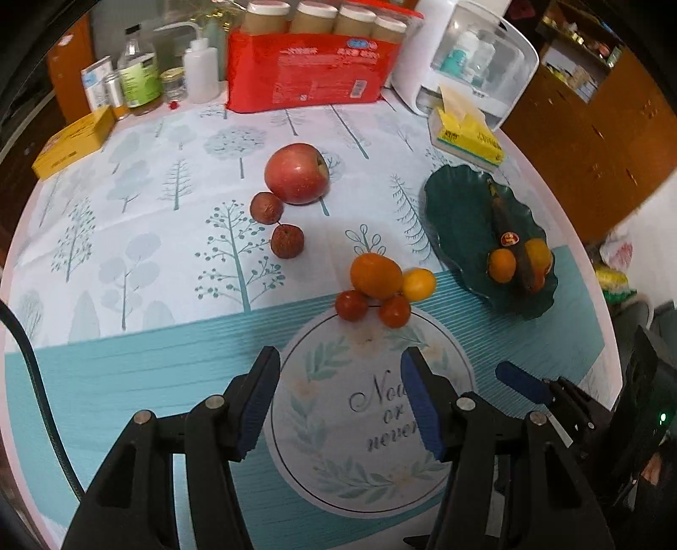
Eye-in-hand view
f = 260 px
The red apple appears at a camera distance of 22.0 cm.
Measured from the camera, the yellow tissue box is 34.2 cm away.
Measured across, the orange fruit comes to 4.7 cm.
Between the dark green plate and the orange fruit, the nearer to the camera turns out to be the orange fruit.
